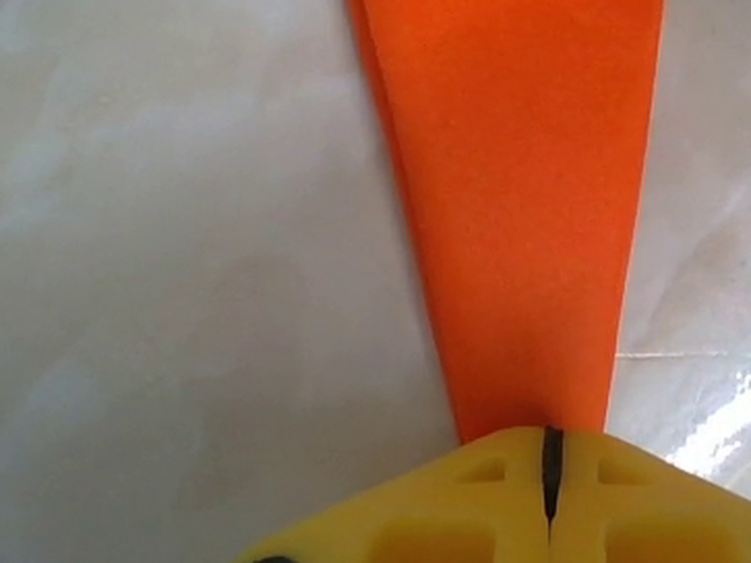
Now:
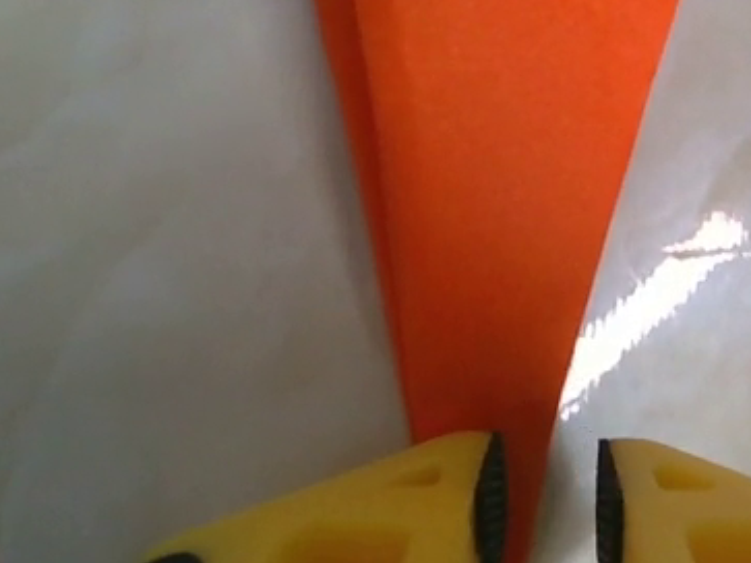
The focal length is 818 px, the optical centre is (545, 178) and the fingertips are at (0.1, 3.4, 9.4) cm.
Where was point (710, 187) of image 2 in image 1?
[666, 287]
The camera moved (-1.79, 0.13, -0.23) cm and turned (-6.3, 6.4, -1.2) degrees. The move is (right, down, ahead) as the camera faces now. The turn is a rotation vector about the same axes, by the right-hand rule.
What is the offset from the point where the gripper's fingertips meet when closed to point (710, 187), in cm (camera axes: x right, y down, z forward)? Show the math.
Match in image 1: (666, 287)
Lens distortion: small
Without the rotation = (666, 287) rotated by (6.3, -6.4, 1.2) degrees = (572, 197)
Disparity in x = 572 - 710 = -138 px
Pixels from centre = 572 - 545 = 27 px
Depth = (focal length * move right - pixels from centre * move ahead) / disparity = (818 * (-1.79) - 27 * (-0.23)) / (-138) = (-1464.22 - (-6.21)) / (-138) = -1458.01 / (-138) = 10.6 cm
Right of the camera = (x - centre x) * depth / focal length = (710 - 545) * 10.6 / 818 = 2.1 cm
Down from the camera = (y - centre y) * depth / focal length = (187 - 178) * 10.6 / 818 = 0.1 cm
From the fingertips = (right, down, depth) - fingertips = (2.1, 0.1, 10.6) - (0.1, 3.4, 9.4) = (2.0, -3.3, 1.2) cm
Between the fingers? no
